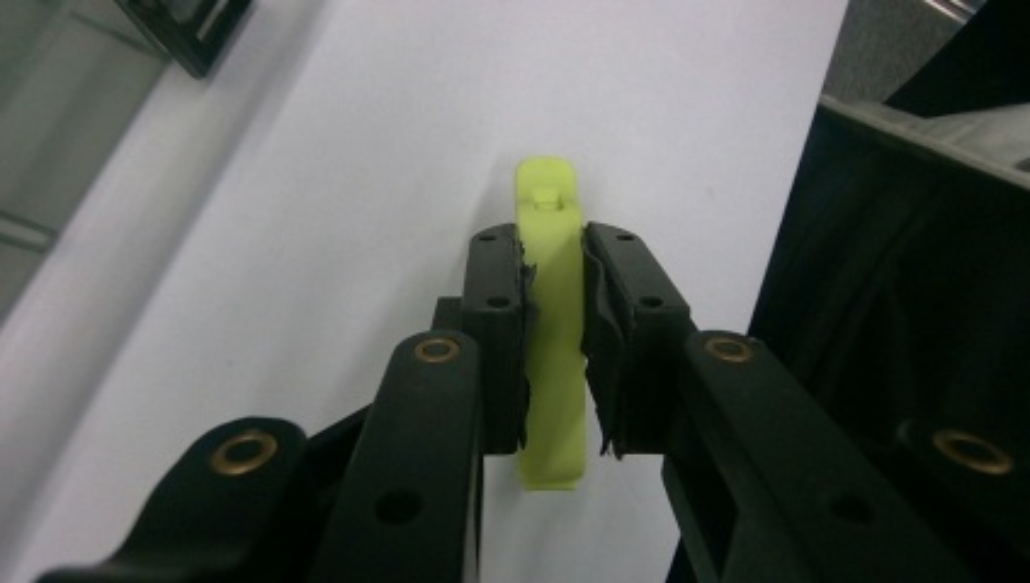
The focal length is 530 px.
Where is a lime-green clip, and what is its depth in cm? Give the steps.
Position in the image: (547, 214)
Edge pixels: (548, 158), (553, 489)
Size in the image = sqrt((553 - 548)^2 + (489 - 158)^2) = 331 px
Real size ≈ 6.5 cm
Depth = focal length * real size / size in the image = 530 * 6.5 / 331 = 10.4 cm
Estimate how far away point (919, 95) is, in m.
0.350
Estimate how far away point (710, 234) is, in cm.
13.9
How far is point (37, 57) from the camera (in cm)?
10.2
